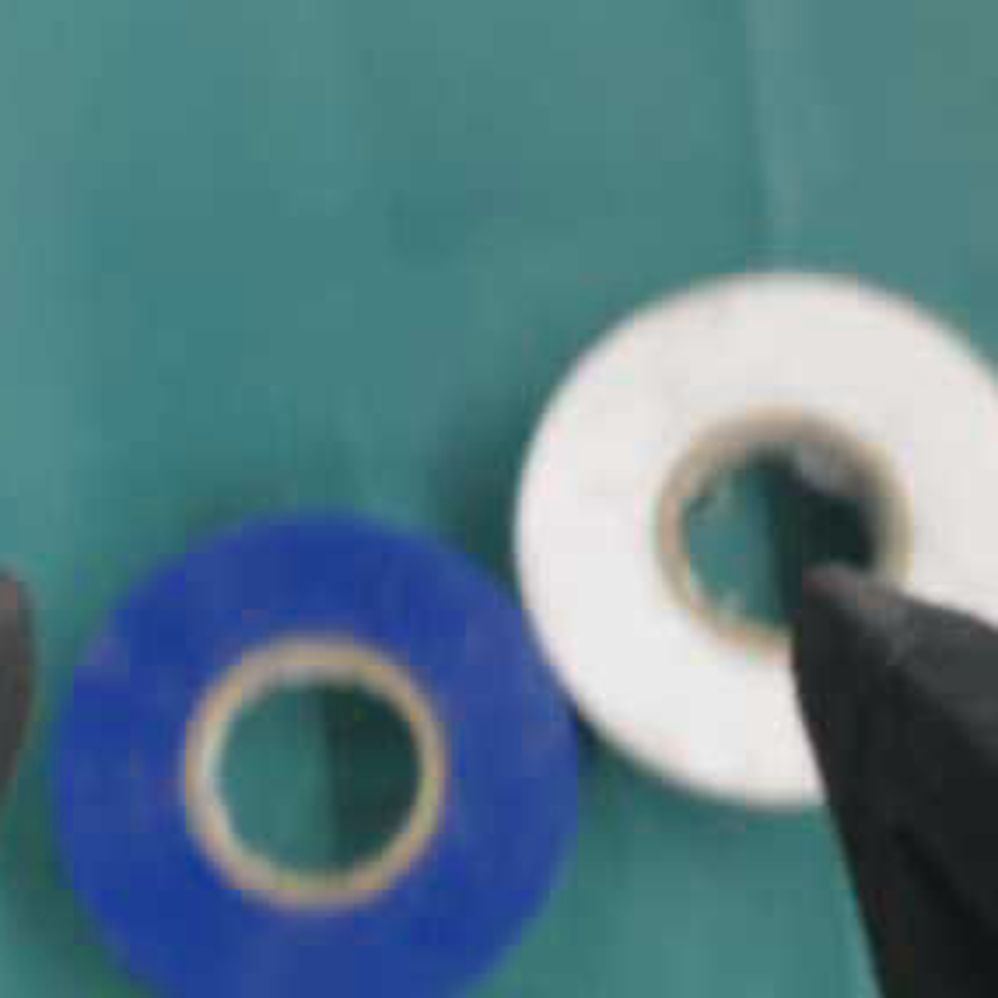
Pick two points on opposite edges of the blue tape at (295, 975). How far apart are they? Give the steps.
Physical span ≈ 7.3 cm
Edges: (83, 899), (539, 660)
Apparent span = √((539 − 83)² + (899 − 660)²) = 515 px
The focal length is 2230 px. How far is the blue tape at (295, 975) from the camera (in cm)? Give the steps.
Depth = focal length × physical span / apparent span = 2230 × 7.3 / 515 = 31.6 cm
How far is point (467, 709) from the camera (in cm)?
31.6
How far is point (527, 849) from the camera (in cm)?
31.3
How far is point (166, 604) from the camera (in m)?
0.321
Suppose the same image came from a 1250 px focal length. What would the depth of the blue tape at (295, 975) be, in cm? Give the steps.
Depth = focal length × physical span / apparent span = 1250 × 7.3 / 515 = 17.7 cm
